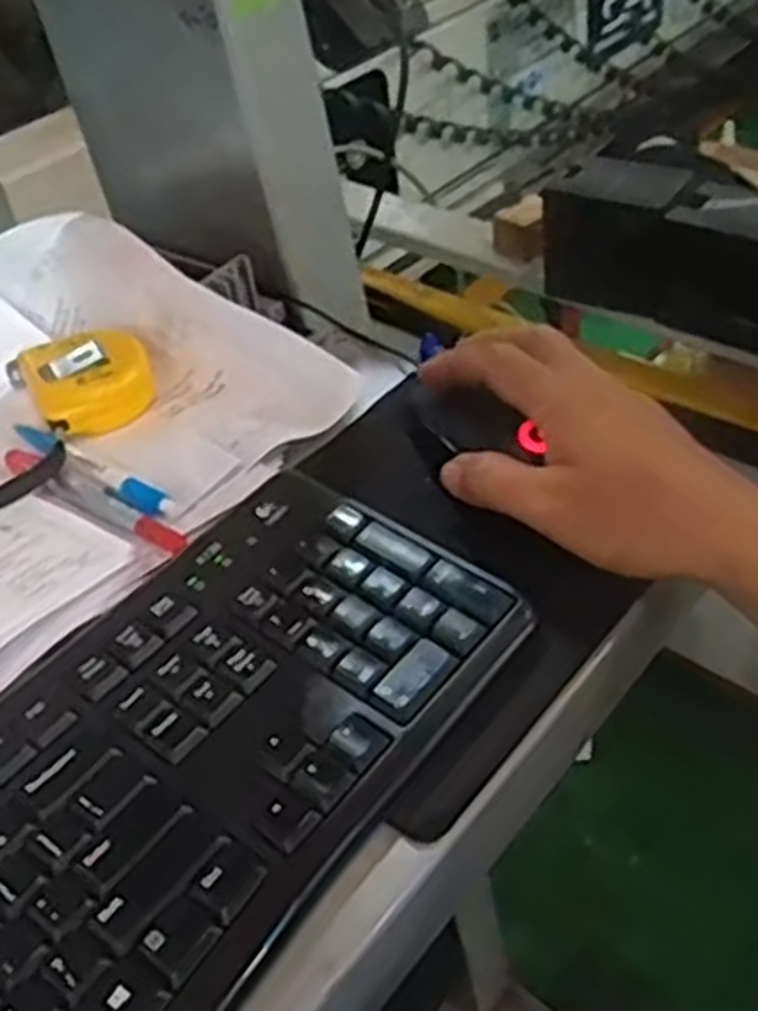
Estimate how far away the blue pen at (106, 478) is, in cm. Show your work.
Edge pixels: (14, 429), (168, 510)
Real size across the line of sight ~ 8.6 cm
Size in pixels = sqrt((168 - 14)**2 + (510 - 429)**2) = 174 px
Focal length ~ 1050 px
Depth = focal length * real size / size in pixels = 1050 * 8.6 / 174 = 51.9 cm
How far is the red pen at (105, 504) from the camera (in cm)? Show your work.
Edge pixels: (6, 451), (183, 549)
Real size across the line of sight ~ 9.7 cm
Size in pixels = sqrt((183 - 6)**2 + (549 - 451)**2) = 202 px
Depth = focal length * real size / size in pixels = 1050 * 9.7 / 202 = 50.4 cm
